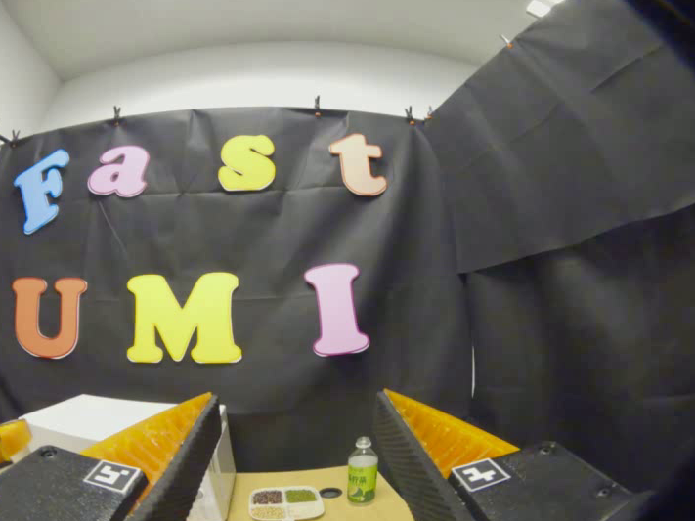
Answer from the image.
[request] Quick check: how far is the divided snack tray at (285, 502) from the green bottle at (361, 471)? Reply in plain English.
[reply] Measured in 3D, the distance from the divided snack tray at (285, 502) to the green bottle at (361, 471) is 20.9 centimetres.
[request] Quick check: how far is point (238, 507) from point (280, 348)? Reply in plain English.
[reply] Measured in 3D, the distance from point (238, 507) to point (280, 348) is 50.4 centimetres.
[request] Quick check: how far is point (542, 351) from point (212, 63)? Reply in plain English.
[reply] Measured in 3D, the distance from point (542, 351) to point (212, 63) is 219.8 centimetres.
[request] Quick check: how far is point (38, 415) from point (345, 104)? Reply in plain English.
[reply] Measured in 3D, the distance from point (38, 415) to point (345, 104) is 156.2 centimetres.
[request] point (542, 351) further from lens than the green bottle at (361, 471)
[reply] Yep.
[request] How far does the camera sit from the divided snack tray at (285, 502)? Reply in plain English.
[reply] Relative to the camera, the divided snack tray at (285, 502) sits at a depth of 49.3 centimetres.
